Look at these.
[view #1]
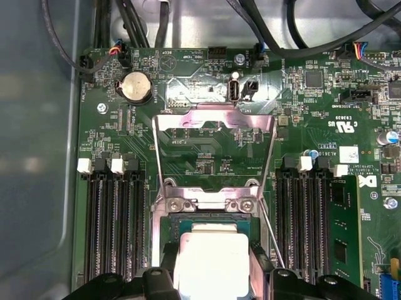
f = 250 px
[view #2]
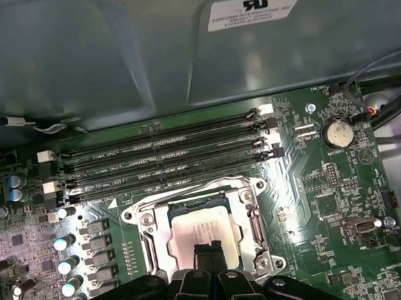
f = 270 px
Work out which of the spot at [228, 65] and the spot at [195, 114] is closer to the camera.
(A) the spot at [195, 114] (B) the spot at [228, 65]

(B)

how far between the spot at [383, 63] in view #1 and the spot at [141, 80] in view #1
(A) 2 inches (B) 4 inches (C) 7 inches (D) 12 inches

(C)

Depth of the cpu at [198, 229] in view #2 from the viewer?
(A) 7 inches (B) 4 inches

(A)

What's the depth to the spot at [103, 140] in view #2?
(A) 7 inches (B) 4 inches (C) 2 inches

(A)

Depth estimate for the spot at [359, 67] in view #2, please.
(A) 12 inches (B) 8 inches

(B)

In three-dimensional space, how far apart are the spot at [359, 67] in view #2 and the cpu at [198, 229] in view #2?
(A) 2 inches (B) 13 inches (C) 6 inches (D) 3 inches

(C)

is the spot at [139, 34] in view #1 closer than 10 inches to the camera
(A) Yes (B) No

(A)

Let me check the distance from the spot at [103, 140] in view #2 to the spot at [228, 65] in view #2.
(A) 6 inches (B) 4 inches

(B)

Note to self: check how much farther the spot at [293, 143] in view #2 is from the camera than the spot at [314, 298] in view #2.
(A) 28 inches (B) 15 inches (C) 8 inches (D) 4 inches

(D)

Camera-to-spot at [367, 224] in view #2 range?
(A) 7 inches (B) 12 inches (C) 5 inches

(A)

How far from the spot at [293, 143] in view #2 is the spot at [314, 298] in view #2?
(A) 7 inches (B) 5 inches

(B)

